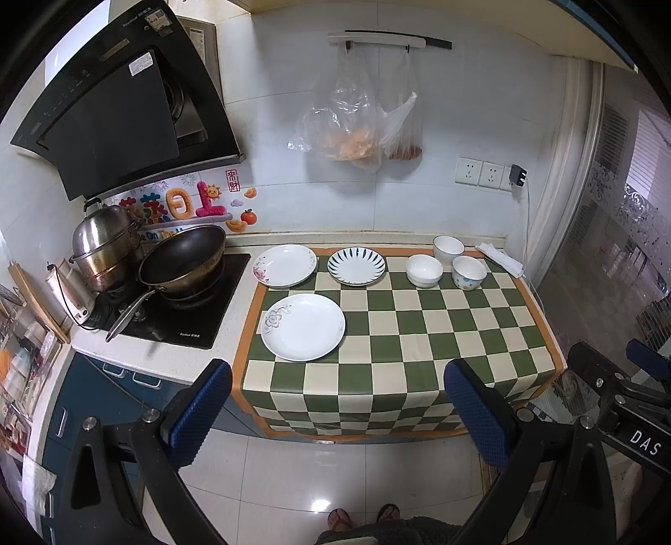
Query: Depth order question: does pixel column 423, row 284 come after pixel column 322, row 234 going away from the camera?
[A] No [B] Yes
Result: A
Query: Determine whether pixel column 146, row 295 is positioned at a distance of less than 40cm from the camera.
[A] Yes [B] No
Result: B
Query: I want to know how far pixel column 376, row 483 is from the camera.
[A] 166cm [B] 93cm [C] 29cm [D] 52cm
Result: B
Query: Pixel column 339, row 226 is how far from the camera?
[A] 91cm [B] 30cm [C] 156cm [D] 53cm
Result: A
Query: Pixel column 545, row 214 — depth?
[A] 36cm [B] 66cm [C] 19cm [D] 10cm
Result: B
Query: Distance of pixel column 377, row 420 from the lens?
[A] 61cm [B] 31cm [C] 120cm
Result: A
Query: How far is pixel column 423, row 284 from pixel column 322, row 234?
[A] 86cm [B] 40cm [C] 59cm [D] 27cm
Result: B
Query: Please estimate how far pixel column 377, row 420 lies from pixel column 339, row 226.
[A] 65cm [B] 30cm
Result: A
